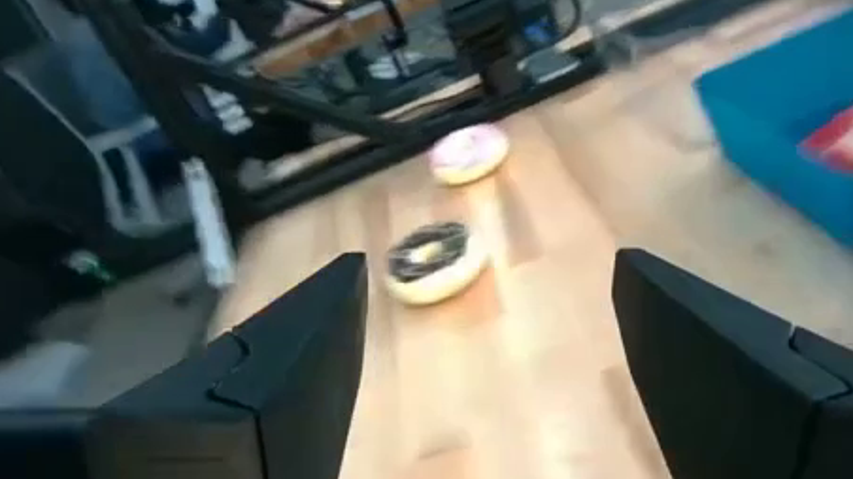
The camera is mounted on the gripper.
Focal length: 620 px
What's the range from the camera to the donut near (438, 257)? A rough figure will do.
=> Around 48cm
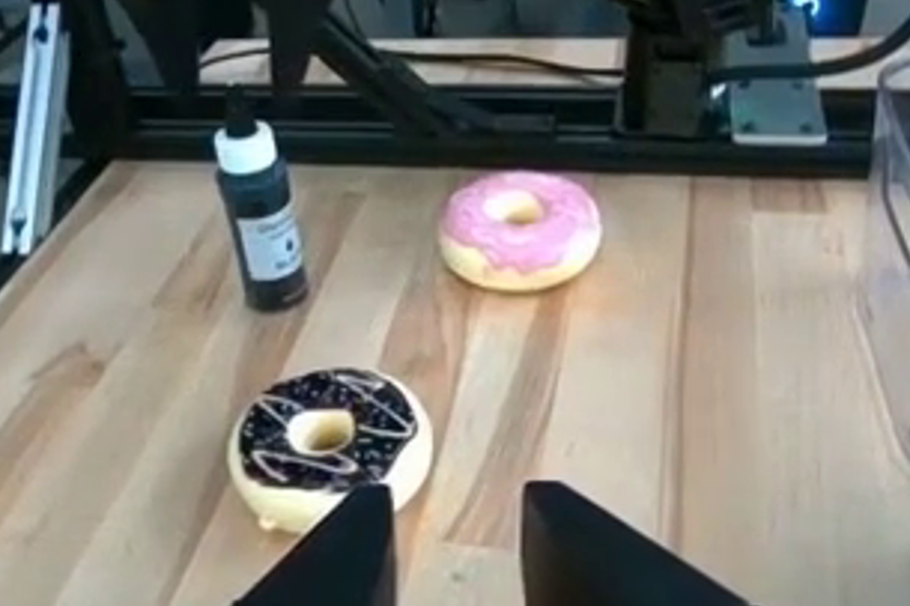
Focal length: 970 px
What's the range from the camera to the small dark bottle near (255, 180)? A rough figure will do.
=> Around 45cm
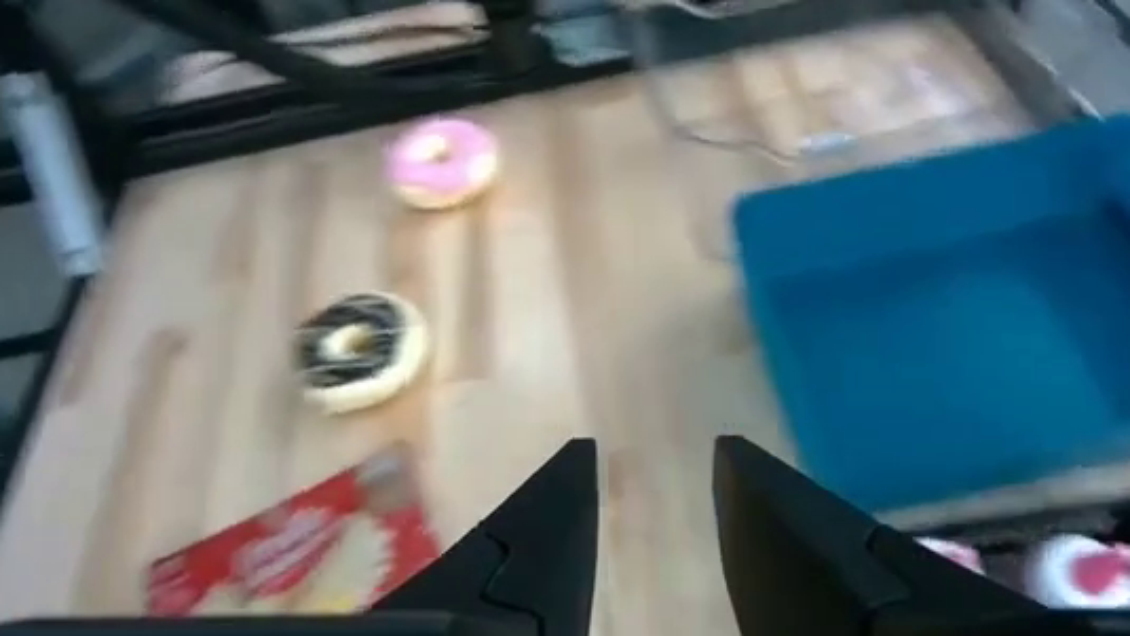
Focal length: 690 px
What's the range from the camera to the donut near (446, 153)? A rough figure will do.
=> Around 52cm
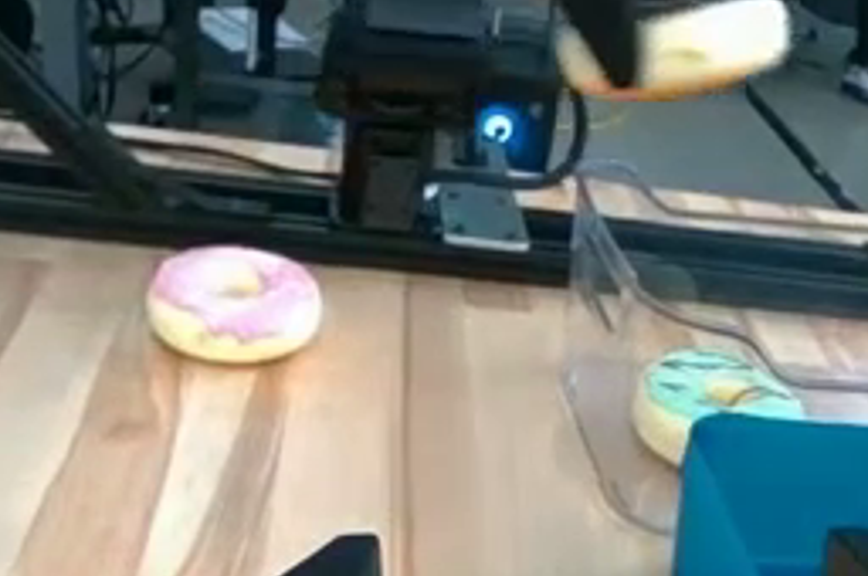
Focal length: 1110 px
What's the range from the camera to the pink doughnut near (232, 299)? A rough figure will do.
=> Around 53cm
